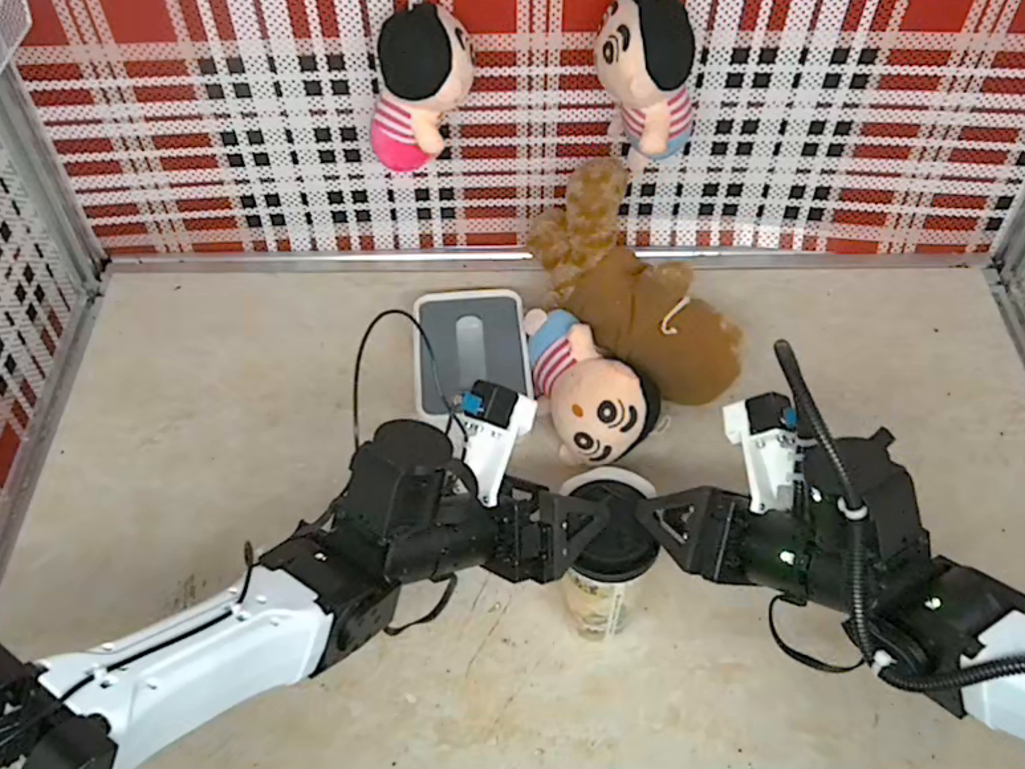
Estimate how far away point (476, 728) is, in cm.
86.8
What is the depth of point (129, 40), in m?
1.048
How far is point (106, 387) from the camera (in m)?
1.135
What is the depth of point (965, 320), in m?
1.197
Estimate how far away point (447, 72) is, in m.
0.943
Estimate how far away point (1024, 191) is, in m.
1.201
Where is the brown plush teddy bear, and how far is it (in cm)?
(639, 310), 103.4 cm
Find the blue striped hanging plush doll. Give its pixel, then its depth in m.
(645, 45), 0.933 m
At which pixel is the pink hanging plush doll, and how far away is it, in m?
(422, 59), 0.959 m
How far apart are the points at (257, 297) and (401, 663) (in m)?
0.519
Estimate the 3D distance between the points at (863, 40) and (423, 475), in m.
0.728
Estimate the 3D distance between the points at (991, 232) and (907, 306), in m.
0.168
